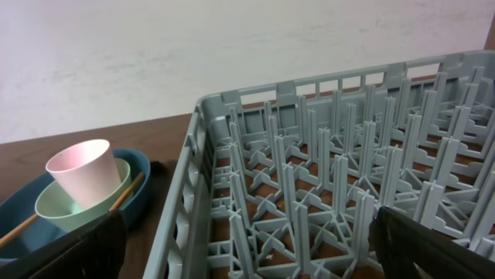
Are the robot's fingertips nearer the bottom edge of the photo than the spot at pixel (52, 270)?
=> No
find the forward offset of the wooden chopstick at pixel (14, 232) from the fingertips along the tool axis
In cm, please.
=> Roughly 14.0 centimeters
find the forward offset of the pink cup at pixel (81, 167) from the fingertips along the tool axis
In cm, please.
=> Roughly 18.8 centimeters
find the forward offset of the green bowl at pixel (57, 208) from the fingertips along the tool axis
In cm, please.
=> Roughly 19.5 centimeters
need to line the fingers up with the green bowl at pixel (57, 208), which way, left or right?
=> Left
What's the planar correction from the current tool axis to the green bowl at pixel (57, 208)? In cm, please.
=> Left: 25.8 centimeters, down: 15.7 centimeters
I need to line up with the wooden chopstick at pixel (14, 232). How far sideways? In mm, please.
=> Left: 264 millimeters
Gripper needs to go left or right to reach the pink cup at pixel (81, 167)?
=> Left
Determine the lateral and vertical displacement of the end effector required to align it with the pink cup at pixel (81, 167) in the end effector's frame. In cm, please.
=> Left: 20.0 centimeters, down: 8.6 centimeters
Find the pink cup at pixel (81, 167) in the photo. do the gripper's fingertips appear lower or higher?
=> Lower
